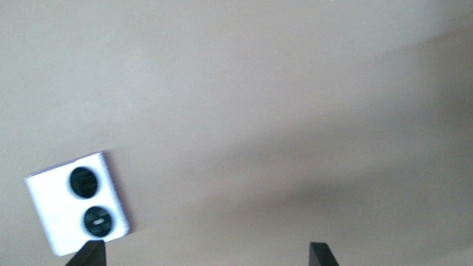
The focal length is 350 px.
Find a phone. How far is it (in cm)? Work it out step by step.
Position in the image: (78, 200)
Edge pixels: (39, 218), (116, 191)
Apparent size = √((116 − 39)² + (218 − 191)²) = 82 px
Physical size ≈ 8.6 cm
Depth = focal length × physical size / apparent size = 350 × 8.6 / 82 = 36.7 cm
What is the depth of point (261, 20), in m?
0.337
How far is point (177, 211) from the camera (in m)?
0.348
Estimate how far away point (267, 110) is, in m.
0.342
